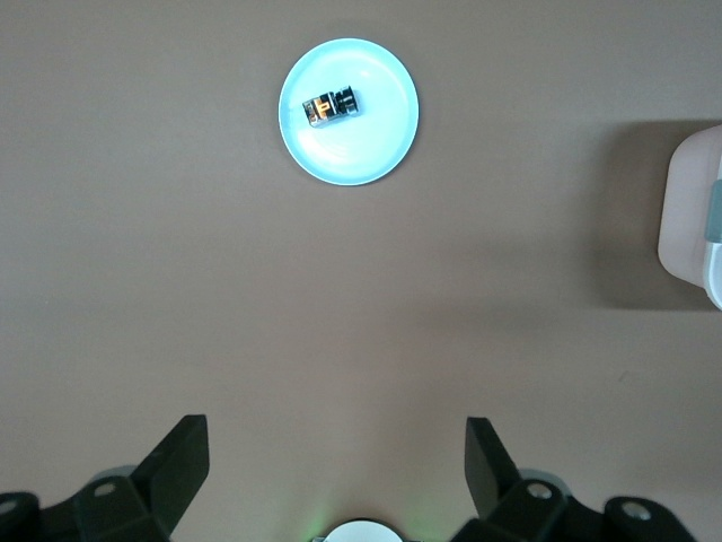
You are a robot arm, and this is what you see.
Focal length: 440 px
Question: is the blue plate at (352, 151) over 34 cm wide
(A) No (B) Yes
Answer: (A) No

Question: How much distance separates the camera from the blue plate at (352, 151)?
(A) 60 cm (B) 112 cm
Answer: (A) 60 cm

